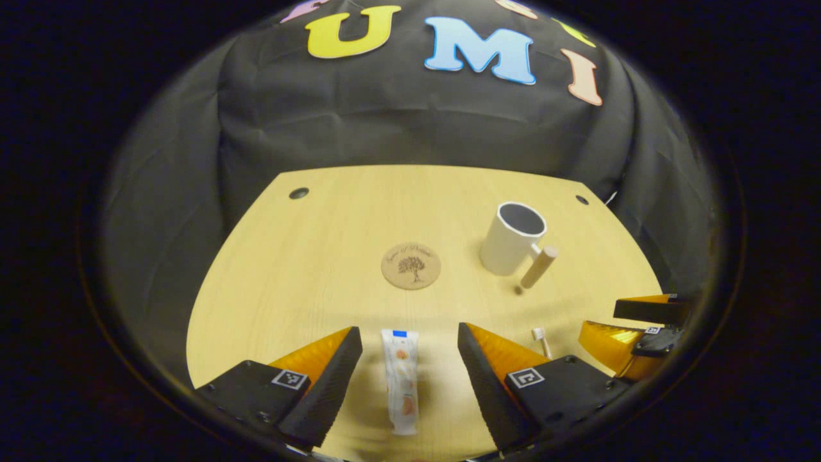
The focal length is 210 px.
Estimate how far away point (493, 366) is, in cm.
7.8
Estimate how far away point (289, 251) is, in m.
0.346
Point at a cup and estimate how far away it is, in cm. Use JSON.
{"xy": [508, 233], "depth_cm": 26.6}
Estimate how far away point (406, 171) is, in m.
0.593
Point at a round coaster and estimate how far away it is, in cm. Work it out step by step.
Pixel: (412, 265)
Edges: (381, 266), (440, 266)
Apparent size = 440 - 381 = 59 px
Actual size ~ 9.7 cm
Depth = focal length * actual size / apparent size = 210 * 9.7 / 59 = 34.5 cm
